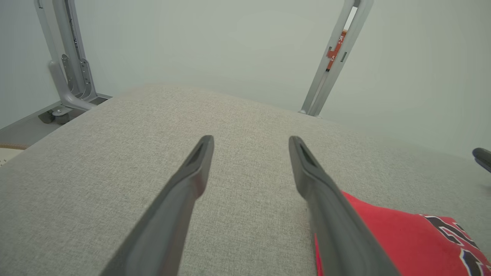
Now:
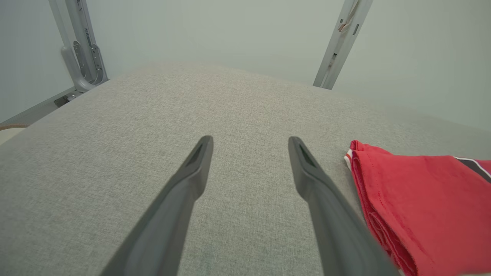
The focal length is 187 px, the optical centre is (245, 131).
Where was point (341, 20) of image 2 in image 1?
[330, 48]
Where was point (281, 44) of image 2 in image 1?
[272, 67]
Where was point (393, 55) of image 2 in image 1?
[378, 82]
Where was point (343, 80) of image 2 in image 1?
[331, 104]
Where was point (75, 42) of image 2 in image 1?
[63, 55]
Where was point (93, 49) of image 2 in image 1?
[82, 63]
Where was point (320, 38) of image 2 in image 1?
[310, 63]
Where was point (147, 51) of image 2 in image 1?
[138, 67]
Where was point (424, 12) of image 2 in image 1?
[408, 43]
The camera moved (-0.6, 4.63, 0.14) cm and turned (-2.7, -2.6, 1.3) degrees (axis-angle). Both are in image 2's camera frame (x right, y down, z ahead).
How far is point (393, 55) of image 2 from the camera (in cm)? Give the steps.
In image 1: (378, 82)
Lens distortion: too large to triangulate
Depth ≈ 64.7 cm
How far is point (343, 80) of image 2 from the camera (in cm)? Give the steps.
In image 1: (331, 104)
Lens distortion: small
Corrected for the turn = (331, 104) rotated by (2.7, 2.6, -1.3) degrees = (342, 92)
Shift in y = 92 - 80 = 12 px
Pixels from centre = 92 - 131 = -39 px
Depth = (focal length · move down - pixels from centre · move ahead) / shift = (187 · 4.63 - (-39) · 0.14) / 12 = (865.81 - (-5.46)) / 12 = 871.27 / 12 = 72.6 cm
